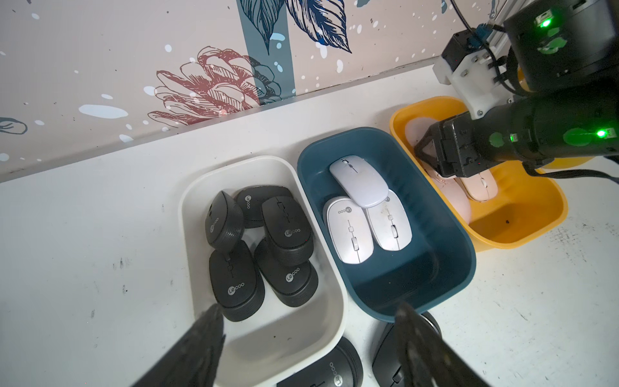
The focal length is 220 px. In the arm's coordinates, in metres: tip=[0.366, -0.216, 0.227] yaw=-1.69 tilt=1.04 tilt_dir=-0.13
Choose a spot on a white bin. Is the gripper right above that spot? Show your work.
White bin: pixel (285, 335)
Spot straight below the gripper: (305, 328)
Error right in the image ≈ -0.025 m
Error up in the image ≈ -0.007 m
Image right, in the arm's axes = (cos(yaw), sin(yaw)) = (cos(-1.69), sin(-1.69)) = (-0.119, -0.993)
Image up, in the arm's axes = (-sin(yaw), cos(yaw)) = (0.993, -0.119)
Move = error right · image right + error up · image up = -0.025 · (-0.119, -0.993) + (-0.007) · (0.993, -0.119) = (-0.004, 0.026) m
New position = tip + move = (0.366, -0.216) + (-0.004, 0.026) = (0.362, -0.190) m
Length of the move = √((-0.004)² + 0.026²) = 0.026 m
Lined up (within 0.02 m)? 0.026 ≥ 0.02, so no
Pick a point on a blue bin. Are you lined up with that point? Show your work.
Blue bin: pixel (435, 268)
Spot straight below the gripper: (305, 328)
Error right in the image ≈ 0.182 m
Error up in the image ≈ 0.067 m
Image right, in the arm's axes = (cos(yaw), sin(yaw)) = (cos(-1.69), sin(-1.69)) = (-0.119, -0.993)
Image up, in the arm's axes = (-sin(yaw), cos(yaw)) = (0.993, -0.119)
Move = error right · image right + error up · image up = 0.182 · (-0.119, -0.993) + 0.067 · (0.993, -0.119) = (0.045, -0.189) m
New position = tip + move = (0.366, -0.216) + (0.045, -0.189) = (0.411, -0.405) m
Length of the move = √(0.045² + (-0.189)²) = 0.194 m
Lined up (within 0.02 m)? 0.194 ≥ 0.02, so no
